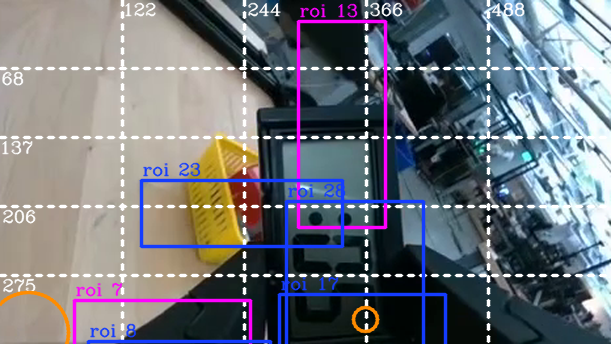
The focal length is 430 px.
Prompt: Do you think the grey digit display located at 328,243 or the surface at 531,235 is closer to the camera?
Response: the grey digit display located at 328,243

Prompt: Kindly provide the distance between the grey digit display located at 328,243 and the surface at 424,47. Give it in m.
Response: around 5.43m

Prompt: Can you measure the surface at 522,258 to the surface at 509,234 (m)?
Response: around 1.83m

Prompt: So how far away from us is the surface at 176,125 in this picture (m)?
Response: around 0.44m

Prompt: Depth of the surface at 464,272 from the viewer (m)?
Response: around 0.08m

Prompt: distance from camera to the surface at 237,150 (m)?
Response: around 0.41m

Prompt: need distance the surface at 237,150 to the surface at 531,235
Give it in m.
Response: around 4.93m

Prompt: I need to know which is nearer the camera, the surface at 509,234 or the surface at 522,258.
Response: the surface at 522,258

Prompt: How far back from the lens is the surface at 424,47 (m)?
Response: around 5.13m

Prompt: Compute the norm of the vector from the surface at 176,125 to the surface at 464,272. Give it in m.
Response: around 0.40m

